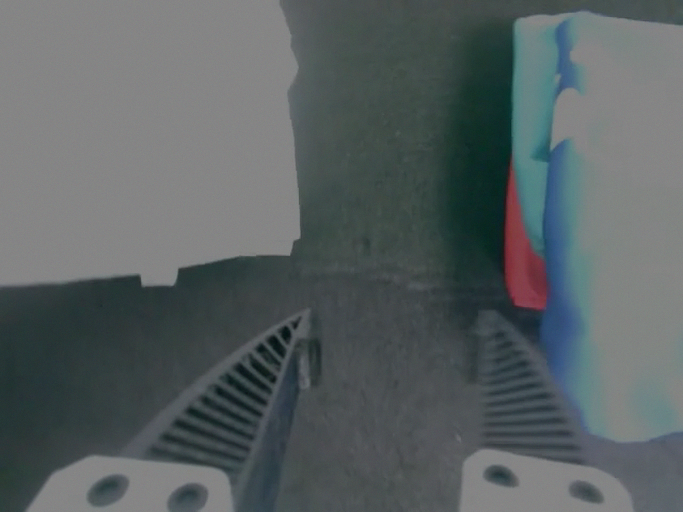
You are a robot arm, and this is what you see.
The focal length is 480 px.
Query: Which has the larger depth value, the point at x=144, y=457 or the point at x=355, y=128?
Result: the point at x=355, y=128
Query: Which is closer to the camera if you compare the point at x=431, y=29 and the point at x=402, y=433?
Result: the point at x=402, y=433
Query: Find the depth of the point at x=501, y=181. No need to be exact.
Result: 0.24 meters
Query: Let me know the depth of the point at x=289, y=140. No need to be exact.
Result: 0.23 meters
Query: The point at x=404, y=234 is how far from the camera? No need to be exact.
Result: 0.23 meters
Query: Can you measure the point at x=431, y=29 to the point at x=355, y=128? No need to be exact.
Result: 0.07 meters
